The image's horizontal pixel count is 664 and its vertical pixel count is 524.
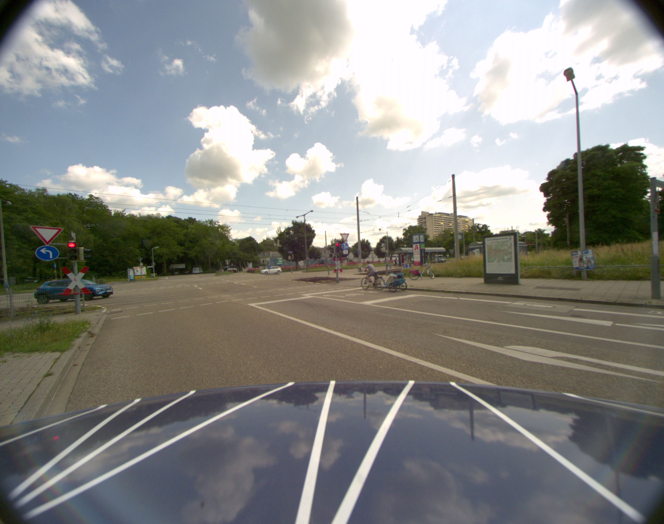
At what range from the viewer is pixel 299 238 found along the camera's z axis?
52.8 m

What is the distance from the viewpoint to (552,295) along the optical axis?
27.8ft

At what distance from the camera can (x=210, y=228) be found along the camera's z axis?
7387 cm

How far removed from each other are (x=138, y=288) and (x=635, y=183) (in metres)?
72.1

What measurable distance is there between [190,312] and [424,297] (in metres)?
10.0

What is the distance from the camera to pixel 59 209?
44.2 metres

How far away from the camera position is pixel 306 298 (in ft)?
37.4

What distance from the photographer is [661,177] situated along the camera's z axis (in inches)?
1250

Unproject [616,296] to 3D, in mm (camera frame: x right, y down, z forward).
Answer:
(9331, 1056, 7686)

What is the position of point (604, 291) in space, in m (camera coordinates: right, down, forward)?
(9.88, 0.99, 8.51)

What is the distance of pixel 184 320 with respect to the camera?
798 cm

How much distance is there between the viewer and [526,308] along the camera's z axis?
7.28 meters

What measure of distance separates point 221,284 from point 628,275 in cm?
2772

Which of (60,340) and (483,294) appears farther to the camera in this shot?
(483,294)

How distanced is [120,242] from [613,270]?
72.8 m

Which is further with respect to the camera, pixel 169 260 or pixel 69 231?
pixel 169 260

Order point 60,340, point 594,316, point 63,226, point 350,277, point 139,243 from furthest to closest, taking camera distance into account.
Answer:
1. point 139,243
2. point 63,226
3. point 350,277
4. point 594,316
5. point 60,340

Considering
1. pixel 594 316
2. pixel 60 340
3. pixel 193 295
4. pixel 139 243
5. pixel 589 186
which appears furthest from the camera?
pixel 139 243

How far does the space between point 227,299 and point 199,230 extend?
67.5 metres

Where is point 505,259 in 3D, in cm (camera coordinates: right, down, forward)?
(786, -25, 1067)

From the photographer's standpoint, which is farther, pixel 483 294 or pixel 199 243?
pixel 199 243

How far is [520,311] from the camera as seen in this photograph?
6.95 m

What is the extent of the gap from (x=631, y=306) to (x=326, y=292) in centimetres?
1166
